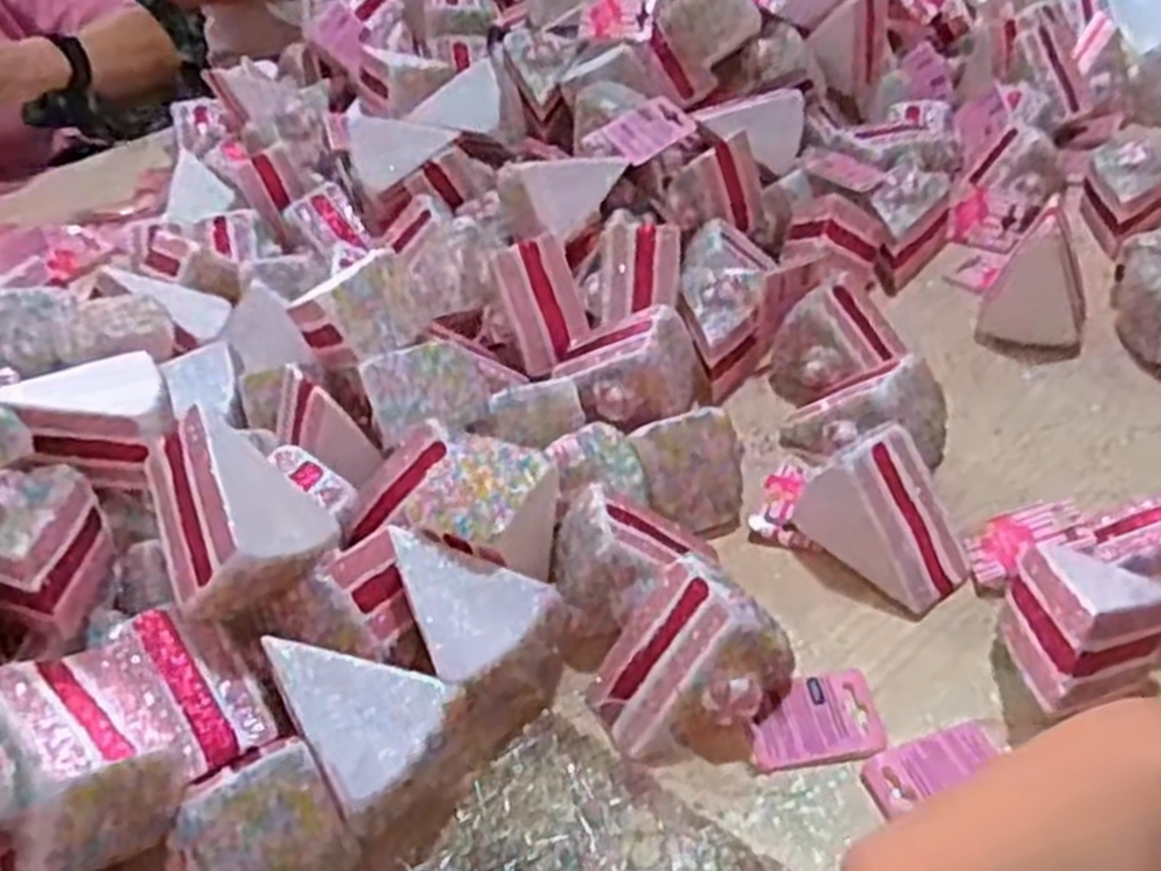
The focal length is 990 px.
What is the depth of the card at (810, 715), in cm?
44.9
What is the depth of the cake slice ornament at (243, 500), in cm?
45.0
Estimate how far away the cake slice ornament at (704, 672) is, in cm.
44.1
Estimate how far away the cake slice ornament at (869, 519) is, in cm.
50.7
